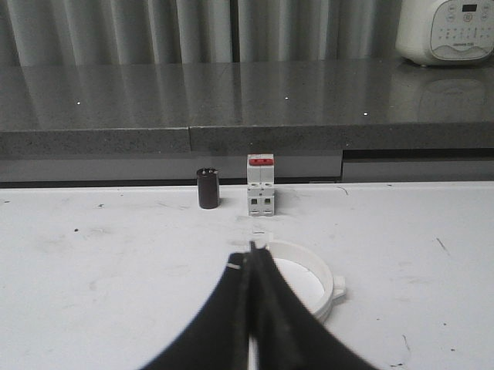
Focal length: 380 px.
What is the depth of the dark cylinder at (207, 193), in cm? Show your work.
True size ≈ 5.7 cm
Edges: (207, 168), (207, 209)
Size in pixels = 209 - 168 = 41 px
Distance = focal length × true size / size in pixels = 380 × 5.7 / 41 = 52.8 cm
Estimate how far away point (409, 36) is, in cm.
88.0
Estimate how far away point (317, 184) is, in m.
0.584
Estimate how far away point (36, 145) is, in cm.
57.1
